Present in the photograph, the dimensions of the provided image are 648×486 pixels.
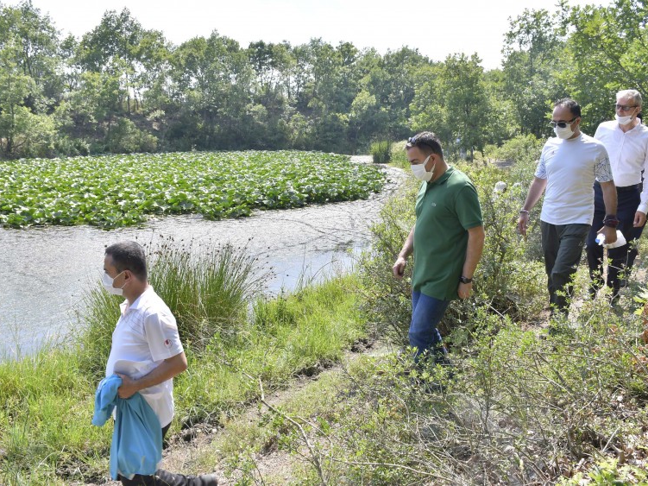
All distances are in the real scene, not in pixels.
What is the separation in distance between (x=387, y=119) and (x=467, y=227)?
56423 mm

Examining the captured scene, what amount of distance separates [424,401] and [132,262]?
71.6 inches

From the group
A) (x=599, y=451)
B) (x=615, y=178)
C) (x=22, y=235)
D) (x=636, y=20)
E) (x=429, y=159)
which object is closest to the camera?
(x=599, y=451)

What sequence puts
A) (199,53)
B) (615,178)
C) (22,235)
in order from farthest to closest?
(199,53) > (22,235) > (615,178)

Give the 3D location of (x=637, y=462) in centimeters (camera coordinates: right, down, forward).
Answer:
(123, 86, 206)

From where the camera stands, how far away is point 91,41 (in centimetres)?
6334

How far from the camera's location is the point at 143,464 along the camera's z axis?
8.75ft

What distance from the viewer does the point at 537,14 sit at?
43.5 m

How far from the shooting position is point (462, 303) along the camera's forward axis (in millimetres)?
4505

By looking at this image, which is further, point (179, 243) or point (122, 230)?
point (122, 230)

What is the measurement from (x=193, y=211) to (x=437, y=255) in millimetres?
11713

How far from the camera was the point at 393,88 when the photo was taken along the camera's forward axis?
226 ft

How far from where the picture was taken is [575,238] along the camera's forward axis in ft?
13.3

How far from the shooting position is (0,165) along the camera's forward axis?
22.8 m

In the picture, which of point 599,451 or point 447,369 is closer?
point 599,451

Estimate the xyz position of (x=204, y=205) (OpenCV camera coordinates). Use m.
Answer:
(-3.17, -1.01, 14.40)

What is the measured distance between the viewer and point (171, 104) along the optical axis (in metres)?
57.4

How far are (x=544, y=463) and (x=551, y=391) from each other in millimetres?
462

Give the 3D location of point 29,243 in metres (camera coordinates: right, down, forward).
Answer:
(-6.00, 0.02, 11.11)

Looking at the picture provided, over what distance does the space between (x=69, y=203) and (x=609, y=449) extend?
13.7 meters

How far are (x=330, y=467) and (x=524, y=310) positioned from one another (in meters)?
3.06

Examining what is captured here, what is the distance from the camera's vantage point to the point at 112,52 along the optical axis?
64.5m

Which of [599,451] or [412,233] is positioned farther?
[412,233]
